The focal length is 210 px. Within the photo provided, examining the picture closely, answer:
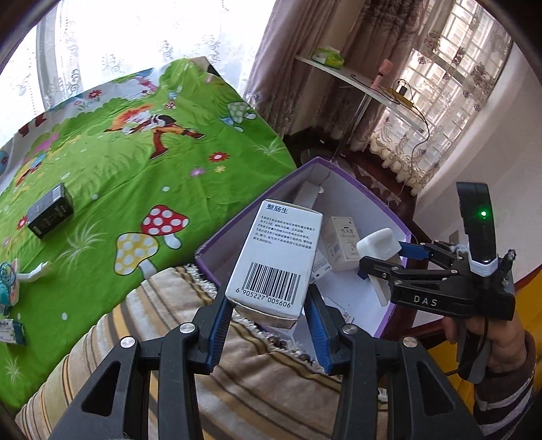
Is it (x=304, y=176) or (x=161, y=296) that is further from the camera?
(x=304, y=176)

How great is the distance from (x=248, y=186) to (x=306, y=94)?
1196 millimetres

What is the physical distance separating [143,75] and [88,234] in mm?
575

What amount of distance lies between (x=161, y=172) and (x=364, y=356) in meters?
0.33

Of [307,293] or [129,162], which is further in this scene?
[129,162]

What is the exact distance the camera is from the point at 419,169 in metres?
1.24

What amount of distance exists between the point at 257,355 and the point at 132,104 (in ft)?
2.01

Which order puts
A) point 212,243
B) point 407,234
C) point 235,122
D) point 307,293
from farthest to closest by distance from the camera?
point 235,122, point 407,234, point 212,243, point 307,293

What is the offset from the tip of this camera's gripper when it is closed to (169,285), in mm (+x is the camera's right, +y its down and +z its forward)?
(-92, 14, 47)

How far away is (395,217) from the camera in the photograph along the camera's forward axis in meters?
0.35

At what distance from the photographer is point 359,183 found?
0.37 meters

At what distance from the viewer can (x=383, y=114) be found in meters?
1.23

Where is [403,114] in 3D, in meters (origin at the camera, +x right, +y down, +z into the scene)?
(0.558, -0.491, 0.613)

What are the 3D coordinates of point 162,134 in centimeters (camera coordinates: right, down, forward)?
(-20.5, -19.4, 33.8)

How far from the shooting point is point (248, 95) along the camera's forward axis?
895mm

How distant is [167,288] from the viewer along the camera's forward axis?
0.568 ft

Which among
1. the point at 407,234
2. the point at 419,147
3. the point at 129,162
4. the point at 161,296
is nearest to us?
the point at 161,296

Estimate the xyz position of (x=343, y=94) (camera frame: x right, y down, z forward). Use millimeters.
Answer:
(569, -1050, 1234)

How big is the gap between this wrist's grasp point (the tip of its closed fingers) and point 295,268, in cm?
3.3

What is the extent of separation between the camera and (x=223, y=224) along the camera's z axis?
26.6 cm

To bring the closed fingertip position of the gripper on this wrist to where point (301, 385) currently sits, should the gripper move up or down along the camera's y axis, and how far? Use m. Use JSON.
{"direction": "down", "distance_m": 0.067}

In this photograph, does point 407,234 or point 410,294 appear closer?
point 410,294

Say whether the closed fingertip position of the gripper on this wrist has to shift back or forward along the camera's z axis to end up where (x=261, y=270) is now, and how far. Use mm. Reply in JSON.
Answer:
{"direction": "back", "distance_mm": 25}

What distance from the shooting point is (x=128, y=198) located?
0.816 feet

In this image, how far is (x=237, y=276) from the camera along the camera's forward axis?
0.342ft

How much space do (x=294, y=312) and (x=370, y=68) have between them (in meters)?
1.60

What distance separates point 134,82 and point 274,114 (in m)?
0.77
